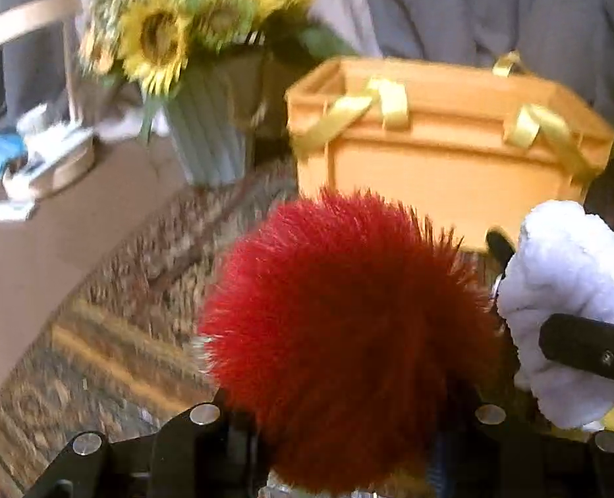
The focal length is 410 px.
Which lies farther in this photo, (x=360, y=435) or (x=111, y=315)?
(x=111, y=315)

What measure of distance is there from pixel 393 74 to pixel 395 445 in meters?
0.45

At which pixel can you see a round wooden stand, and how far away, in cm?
[70,169], 55.4 cm

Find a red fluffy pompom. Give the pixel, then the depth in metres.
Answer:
(351, 342), 0.085 metres

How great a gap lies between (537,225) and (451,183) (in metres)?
0.21

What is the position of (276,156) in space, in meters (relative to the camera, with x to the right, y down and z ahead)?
(-0.045, -0.130, 0.565)

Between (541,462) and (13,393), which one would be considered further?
(13,393)

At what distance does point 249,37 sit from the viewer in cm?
42.2

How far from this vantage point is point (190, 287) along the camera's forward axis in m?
0.36

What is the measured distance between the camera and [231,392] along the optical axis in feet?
0.29

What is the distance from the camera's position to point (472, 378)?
93mm

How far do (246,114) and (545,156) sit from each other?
33.0 centimetres

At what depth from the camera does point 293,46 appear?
0.48 m

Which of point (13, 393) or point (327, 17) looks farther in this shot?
point (327, 17)

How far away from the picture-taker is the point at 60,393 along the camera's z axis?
0.855 ft

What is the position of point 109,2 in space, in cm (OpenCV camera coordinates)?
(-23.9, -28.0, 36.6)

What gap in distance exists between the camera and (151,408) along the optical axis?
0.26 m

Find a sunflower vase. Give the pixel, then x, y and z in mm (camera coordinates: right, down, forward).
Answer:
(206, 66), at (-111, -193, 393)

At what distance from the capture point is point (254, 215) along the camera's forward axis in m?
0.45

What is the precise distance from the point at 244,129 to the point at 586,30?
17.40 inches
